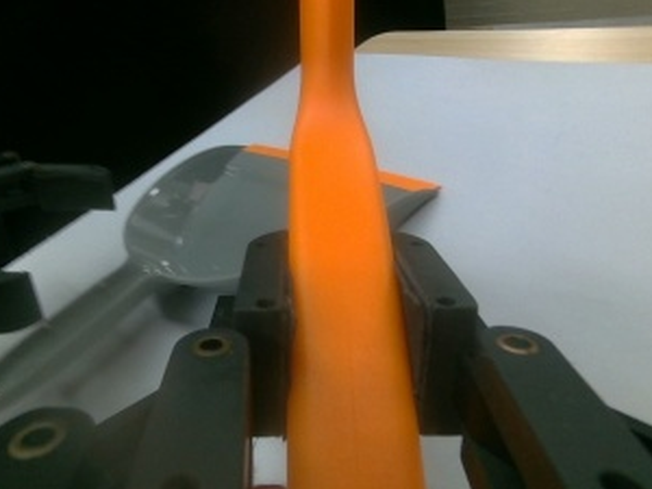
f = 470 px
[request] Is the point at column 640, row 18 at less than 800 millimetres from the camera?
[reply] No
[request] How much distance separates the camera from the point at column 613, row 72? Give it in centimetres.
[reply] 31.7 centimetres from the camera.
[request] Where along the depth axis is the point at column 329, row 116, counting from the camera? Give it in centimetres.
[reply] Roughly 9.7 centimetres from the viewpoint.
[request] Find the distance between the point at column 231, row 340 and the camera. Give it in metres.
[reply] The depth is 0.071 metres.
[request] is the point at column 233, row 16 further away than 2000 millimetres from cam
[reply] No
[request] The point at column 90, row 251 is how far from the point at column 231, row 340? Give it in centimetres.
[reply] I'd say 32.5 centimetres.
